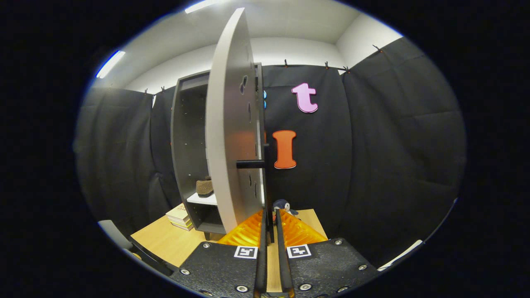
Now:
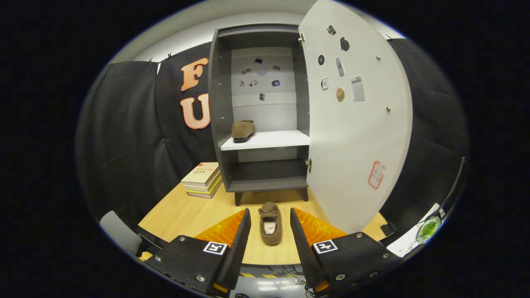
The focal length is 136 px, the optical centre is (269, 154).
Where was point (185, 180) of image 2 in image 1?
[169, 213]
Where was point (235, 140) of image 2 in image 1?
[199, 195]
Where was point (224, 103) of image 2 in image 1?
[192, 158]
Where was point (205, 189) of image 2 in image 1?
[184, 223]
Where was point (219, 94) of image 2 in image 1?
[184, 152]
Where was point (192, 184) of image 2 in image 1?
[173, 218]
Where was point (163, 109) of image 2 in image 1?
[157, 146]
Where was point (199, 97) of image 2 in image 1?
hidden
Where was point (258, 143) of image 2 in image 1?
[214, 199]
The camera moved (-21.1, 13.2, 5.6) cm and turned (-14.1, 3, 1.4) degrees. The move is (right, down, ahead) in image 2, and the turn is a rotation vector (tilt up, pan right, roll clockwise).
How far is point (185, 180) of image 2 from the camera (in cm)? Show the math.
Match in image 1: (169, 213)
Lens distortion: too large to triangulate
Depth by eye ≈ 57.6 cm
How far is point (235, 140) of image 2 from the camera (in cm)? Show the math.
Match in image 1: (199, 195)
Lens distortion: too large to triangulate
Depth by eye ≈ 48.0 cm
